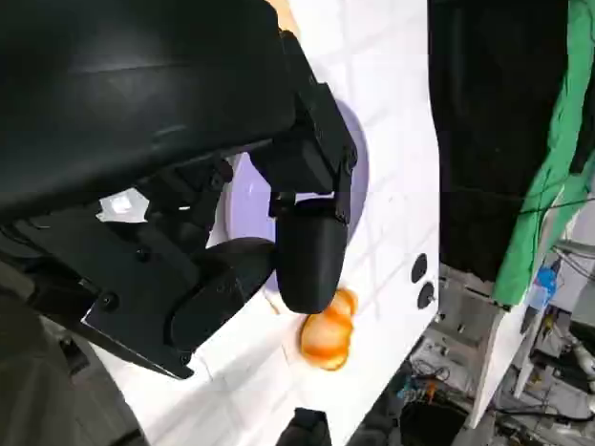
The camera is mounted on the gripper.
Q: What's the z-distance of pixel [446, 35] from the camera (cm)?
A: The camera is 79.7 cm from pixel [446, 35].
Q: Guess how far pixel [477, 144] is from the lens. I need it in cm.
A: Looks like 85.0 cm.
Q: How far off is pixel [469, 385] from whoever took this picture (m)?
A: I'd say 2.255 m.
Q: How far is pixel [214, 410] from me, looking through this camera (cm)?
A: Around 37.2 cm.
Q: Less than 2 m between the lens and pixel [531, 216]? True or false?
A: True
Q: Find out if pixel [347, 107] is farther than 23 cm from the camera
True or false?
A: True
